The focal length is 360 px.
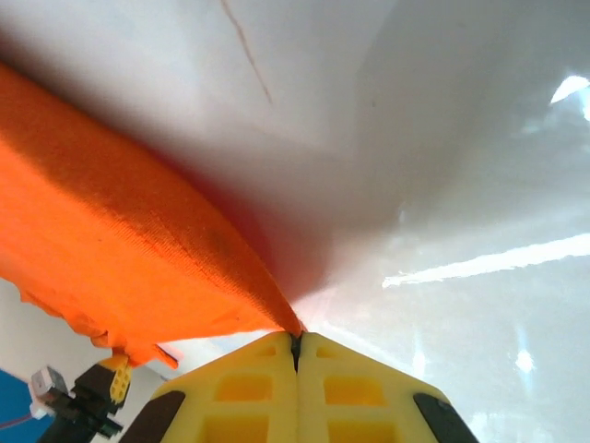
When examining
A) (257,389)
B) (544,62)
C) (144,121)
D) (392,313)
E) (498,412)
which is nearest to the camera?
(544,62)

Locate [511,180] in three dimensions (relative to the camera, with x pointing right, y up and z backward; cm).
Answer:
(3.9, 0.7, -6.4)

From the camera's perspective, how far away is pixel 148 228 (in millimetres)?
104

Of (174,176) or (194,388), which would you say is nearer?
(194,388)

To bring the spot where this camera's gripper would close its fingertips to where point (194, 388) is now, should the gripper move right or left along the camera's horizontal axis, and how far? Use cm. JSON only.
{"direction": "left", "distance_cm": 1.9}

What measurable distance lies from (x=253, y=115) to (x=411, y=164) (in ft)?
0.114

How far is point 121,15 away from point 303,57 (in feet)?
0.134

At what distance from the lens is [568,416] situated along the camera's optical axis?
12.3 centimetres

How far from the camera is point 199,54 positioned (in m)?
0.072

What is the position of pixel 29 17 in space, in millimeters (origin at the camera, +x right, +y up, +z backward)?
(-63, 49, -86)

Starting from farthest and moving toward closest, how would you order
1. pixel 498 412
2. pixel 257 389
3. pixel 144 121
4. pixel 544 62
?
pixel 498 412
pixel 144 121
pixel 257 389
pixel 544 62

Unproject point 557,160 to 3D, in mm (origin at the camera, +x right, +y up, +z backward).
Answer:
(42, 10, -57)

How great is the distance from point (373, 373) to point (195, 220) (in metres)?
0.065

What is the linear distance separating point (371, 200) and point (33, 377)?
61.9 centimetres

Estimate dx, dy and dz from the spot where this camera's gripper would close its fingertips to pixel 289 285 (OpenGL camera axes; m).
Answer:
(-0.003, 0.009, -0.046)

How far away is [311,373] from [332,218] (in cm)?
4.0

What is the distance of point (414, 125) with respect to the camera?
0.209ft

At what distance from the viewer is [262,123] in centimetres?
8.0

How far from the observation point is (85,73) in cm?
9.3

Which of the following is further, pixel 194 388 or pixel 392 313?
pixel 392 313

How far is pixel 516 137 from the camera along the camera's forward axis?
0.188 feet

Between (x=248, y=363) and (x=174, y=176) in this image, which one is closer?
(x=248, y=363)

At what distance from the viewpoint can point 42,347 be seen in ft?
2.379

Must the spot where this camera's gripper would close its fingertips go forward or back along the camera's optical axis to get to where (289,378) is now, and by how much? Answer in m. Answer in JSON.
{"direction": "back", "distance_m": 0.026}

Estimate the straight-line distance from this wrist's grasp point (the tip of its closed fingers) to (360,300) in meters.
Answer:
0.037

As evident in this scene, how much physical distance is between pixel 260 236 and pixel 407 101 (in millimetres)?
71

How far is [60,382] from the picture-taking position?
50.6 cm
